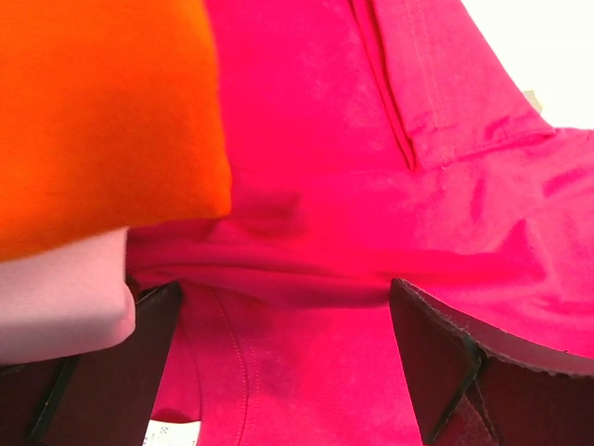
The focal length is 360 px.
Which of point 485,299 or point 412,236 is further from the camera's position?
point 485,299

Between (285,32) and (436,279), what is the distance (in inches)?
5.56

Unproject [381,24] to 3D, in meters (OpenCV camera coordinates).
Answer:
(0.035, -0.089, 0.159)

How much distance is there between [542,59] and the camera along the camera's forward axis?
19.8cm

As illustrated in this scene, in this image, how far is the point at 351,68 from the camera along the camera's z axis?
0.524 feet

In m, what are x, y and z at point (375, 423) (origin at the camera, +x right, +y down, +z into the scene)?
(0.040, 0.108, 0.196)

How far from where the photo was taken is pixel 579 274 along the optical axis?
0.773ft

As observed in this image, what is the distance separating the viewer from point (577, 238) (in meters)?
0.23

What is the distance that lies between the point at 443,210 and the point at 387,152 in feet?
0.15

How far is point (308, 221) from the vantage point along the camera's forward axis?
16.3cm

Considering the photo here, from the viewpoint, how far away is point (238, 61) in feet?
0.47

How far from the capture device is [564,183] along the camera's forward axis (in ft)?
0.71

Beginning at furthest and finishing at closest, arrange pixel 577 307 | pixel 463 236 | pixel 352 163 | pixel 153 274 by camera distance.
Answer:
pixel 577 307
pixel 463 236
pixel 352 163
pixel 153 274

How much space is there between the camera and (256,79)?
147 mm

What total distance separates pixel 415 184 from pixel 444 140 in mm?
26

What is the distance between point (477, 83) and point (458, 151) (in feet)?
0.12

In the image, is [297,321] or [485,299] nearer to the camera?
[297,321]

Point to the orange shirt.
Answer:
[102, 121]
